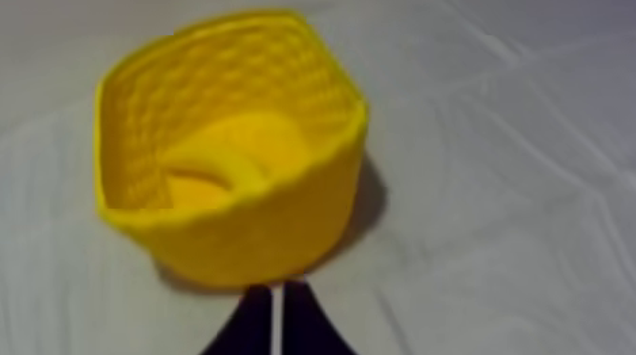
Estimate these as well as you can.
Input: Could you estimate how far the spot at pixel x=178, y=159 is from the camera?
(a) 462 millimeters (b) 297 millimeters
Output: a
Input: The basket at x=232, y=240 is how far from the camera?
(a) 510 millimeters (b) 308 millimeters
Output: b
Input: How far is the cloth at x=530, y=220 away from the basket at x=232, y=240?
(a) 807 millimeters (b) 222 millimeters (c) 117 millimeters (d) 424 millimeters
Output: b
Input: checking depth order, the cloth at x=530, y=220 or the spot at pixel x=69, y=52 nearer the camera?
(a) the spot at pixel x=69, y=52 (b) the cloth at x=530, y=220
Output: b
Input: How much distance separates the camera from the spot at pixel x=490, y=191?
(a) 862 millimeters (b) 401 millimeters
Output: b
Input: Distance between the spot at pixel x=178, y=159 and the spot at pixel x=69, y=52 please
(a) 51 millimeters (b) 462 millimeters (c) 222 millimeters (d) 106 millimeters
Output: c
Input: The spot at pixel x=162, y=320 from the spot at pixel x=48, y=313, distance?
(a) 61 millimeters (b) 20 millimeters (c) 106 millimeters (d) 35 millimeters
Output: c
